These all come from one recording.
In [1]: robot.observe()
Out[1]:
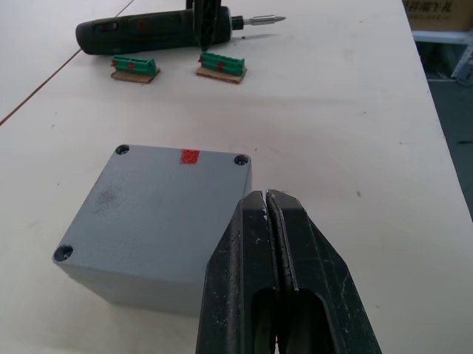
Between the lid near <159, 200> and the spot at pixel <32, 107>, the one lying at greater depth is the spot at pixel <32, 107>.
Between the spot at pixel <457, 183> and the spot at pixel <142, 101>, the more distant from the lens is the spot at pixel <142, 101>.
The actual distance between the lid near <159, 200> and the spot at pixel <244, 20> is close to 0.287 m.
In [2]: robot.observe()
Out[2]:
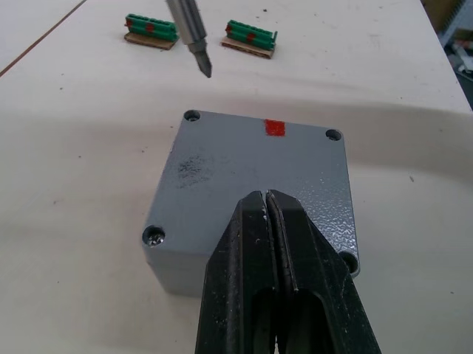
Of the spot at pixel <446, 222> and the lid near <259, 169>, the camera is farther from the spot at pixel <446, 222>.
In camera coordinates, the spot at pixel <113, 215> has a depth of 0.160 m.
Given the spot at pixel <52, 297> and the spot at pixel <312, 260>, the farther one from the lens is the spot at pixel <52, 297>.
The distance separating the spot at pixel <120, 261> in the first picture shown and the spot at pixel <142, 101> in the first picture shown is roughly 0.194 m.
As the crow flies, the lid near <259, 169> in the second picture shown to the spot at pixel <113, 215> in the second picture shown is 0.090 m.
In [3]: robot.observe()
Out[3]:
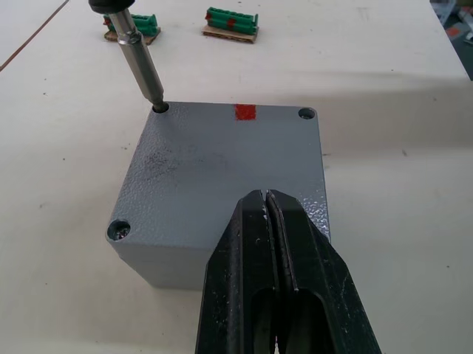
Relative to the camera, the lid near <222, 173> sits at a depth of 0.113 m.
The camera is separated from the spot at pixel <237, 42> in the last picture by 0.261 m.
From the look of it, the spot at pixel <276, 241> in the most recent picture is 0.073 m from the camera.
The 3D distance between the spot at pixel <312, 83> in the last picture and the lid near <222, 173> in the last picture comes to 0.153 m.
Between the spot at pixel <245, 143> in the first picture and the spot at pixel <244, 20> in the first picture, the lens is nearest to the spot at pixel <245, 143> in the first picture.
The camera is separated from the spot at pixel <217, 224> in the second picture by 0.105 m.
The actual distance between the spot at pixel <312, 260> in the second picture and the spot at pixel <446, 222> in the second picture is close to 0.162 m.
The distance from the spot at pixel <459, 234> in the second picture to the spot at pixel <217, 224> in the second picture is 0.160 m.
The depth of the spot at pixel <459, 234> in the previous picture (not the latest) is 0.175 m.
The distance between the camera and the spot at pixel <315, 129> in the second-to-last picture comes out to 0.138 m.
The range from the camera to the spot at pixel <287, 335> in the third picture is 0.064 m.
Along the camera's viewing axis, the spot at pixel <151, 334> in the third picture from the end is 0.151 m out.
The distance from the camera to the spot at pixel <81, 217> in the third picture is 0.160 m.
